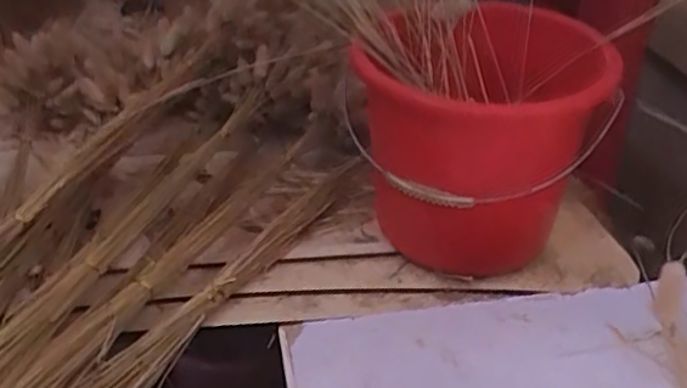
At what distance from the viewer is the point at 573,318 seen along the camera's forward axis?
20.48 inches

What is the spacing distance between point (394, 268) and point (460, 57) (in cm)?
20.8

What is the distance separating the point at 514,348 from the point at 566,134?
16.2 cm

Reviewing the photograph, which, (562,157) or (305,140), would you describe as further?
(305,140)

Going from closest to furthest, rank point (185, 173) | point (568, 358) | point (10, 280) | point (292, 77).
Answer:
1. point (568, 358)
2. point (10, 280)
3. point (185, 173)
4. point (292, 77)

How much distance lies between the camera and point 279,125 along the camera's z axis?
85.7 centimetres

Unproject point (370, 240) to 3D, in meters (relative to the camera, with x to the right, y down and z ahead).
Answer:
(0.026, 0.046, 0.697)

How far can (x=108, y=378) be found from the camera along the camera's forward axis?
1.768 ft

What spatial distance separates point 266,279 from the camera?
657 millimetres

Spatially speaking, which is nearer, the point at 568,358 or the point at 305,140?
the point at 568,358

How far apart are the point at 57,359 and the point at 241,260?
187 millimetres

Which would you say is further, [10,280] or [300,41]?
[300,41]

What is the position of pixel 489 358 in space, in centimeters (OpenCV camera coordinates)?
(10.4, 11.7, 50.1)

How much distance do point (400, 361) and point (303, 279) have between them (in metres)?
0.190

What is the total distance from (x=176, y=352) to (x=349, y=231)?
0.214 metres

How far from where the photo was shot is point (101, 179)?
0.735 metres

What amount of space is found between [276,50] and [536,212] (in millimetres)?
412

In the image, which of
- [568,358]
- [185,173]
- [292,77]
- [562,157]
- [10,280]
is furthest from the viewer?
[292,77]

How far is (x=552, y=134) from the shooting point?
52.5 centimetres

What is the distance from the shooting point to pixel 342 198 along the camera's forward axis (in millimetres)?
740

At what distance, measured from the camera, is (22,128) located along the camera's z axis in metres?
0.816

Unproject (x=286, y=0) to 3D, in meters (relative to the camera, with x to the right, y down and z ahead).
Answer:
(-0.065, -0.221, 0.803)

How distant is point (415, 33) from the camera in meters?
0.638
